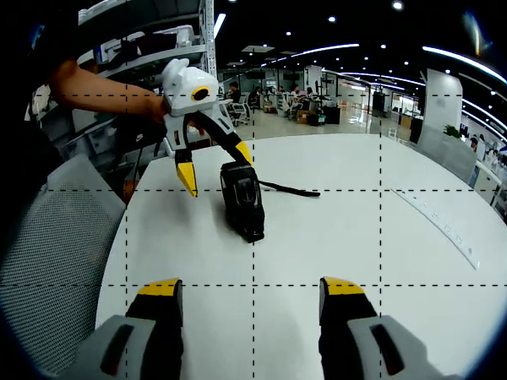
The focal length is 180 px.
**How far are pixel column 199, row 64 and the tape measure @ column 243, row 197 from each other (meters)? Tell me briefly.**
Best guess: 1.521 m.

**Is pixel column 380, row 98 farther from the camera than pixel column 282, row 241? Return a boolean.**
True

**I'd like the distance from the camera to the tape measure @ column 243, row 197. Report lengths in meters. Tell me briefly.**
About 0.221 m from the camera.

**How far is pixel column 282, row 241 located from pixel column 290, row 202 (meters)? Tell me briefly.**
approx 0.091 m

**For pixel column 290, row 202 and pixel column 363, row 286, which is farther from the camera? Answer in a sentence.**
My answer is pixel column 290, row 202.

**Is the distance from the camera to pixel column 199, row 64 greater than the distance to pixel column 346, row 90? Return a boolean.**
False

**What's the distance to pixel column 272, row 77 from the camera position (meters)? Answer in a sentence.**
It's roughly 5.278 m from the lens.

